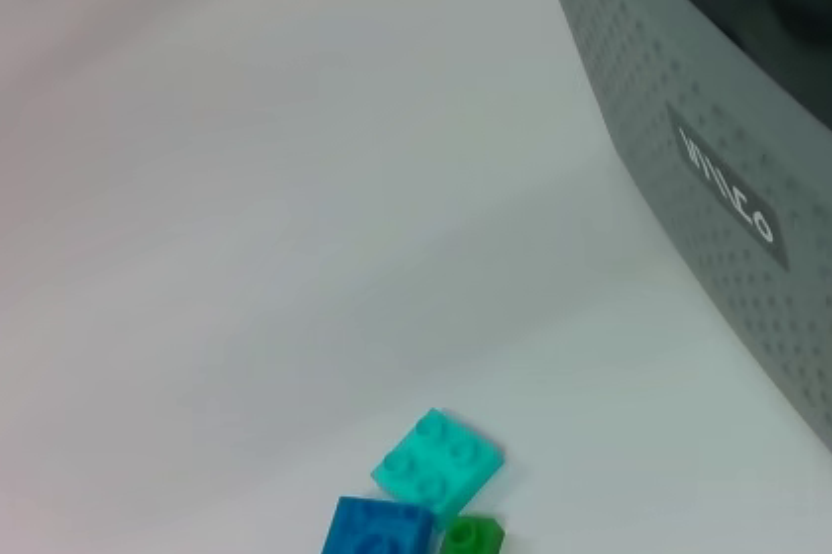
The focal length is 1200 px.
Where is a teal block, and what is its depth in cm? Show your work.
Pixel: (438, 461)
Endpoints: (406, 502), (474, 427)
Size in the image = √((474 - 406)² + (502 - 427)²) = 101 px
Actual size ≈ 3.2 cm
Depth = focal length × actual size / size in the image = 1200 × 3.2 / 101 = 38.0 cm
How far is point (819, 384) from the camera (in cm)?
32.2
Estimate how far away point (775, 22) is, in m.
0.475
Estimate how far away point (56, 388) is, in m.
0.476
